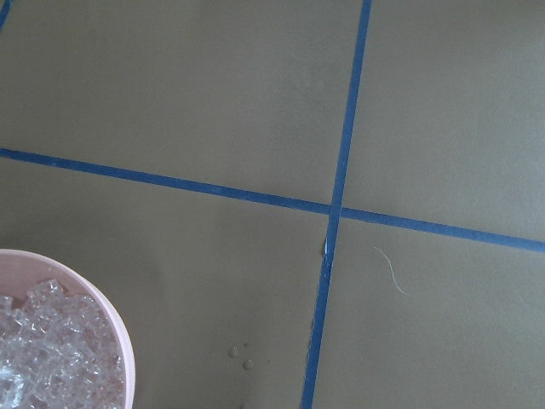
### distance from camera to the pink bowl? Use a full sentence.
From the lens, the pink bowl is about 12.4 inches away.

